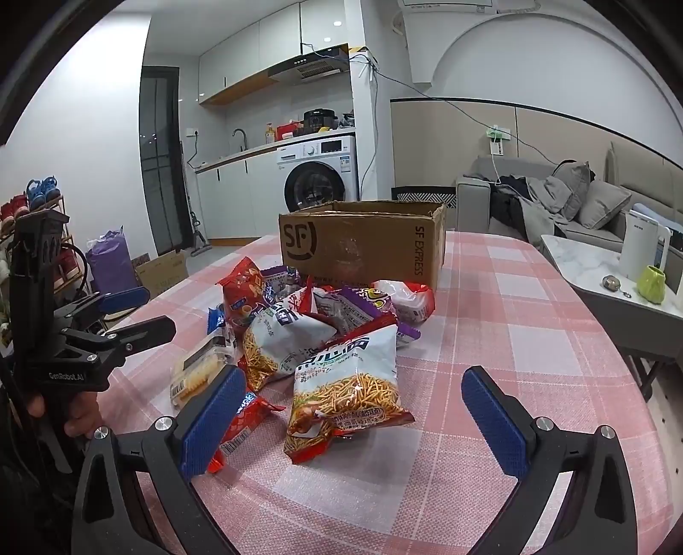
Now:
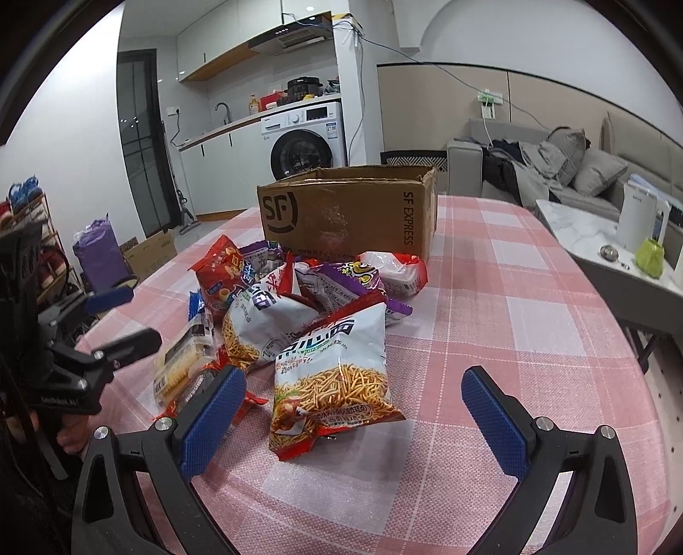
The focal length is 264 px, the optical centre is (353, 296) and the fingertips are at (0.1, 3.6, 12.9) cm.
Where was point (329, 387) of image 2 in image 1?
[346, 393]
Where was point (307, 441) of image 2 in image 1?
[322, 444]
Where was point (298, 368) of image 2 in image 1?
[317, 377]
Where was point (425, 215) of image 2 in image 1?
[434, 248]
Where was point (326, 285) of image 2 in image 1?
[344, 307]
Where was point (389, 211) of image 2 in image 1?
[402, 244]
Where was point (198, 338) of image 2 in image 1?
[220, 348]
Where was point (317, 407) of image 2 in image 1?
[334, 410]
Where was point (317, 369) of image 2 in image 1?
[335, 378]
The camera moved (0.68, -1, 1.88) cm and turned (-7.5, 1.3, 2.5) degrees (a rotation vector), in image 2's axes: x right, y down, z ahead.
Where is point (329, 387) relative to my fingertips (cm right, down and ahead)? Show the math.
In image 1: (346, 393)
Lens distortion: small
Without the rotation = (346, 393) rotated by (7.5, -1.3, -2.5) degrees = (344, 356)
Parallax in y = 356 − 387 = -31 px
Pixels from centre = 356 − 296 = 60 px
Depth = (focal length × move down − pixels from centre × move ahead) ÷ parallax = (264 × (-1) − 60 × 1.88) ÷ (-31) = (-264 − 112.8) ÷ (-31) = -376.8 ÷ (-31) = 12.2 cm
Right of the camera ≈ -1.2 cm
Down from the camera ≈ 4.4 cm
From the fingertips = (right, down, depth) − fingertips = (-1.2, 4.4, 12.2) − (0.1, 3.6, 12.9) = (-1.3, 0.8, -0.7) cm
Between the fingers? yes
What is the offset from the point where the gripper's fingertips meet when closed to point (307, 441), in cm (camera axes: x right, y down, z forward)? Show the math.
In image 1: (322, 444)
Lens distortion: large, but it mostly cancels out here
Without the rotation = (322, 444) rotated by (7.5, -1.3, -2.5) degrees = (323, 403)
Parallax in y = 403 − 441 = -38 px
Pixels from centre = 403 − 296 = 107 px
Depth = (focal length × move down − pixels from centre × move ahead) ÷ parallax = (264 × (-1) − 107 × 1.88) ÷ (-38) = (-264 − 201.16) ÷ (-38) = -465.16 ÷ (-38) = 12.2 cm
Right of the camera ≈ -2.4 cm
Down from the camera ≈ 7.6 cm
From the fingertips = (right, down, depth) − fingertips = (-2.4, 7.6, 12.2) − (0.1, 3.6, 12.9) = (-2.5, 4.0, -0.7) cm
Between the fingers? no
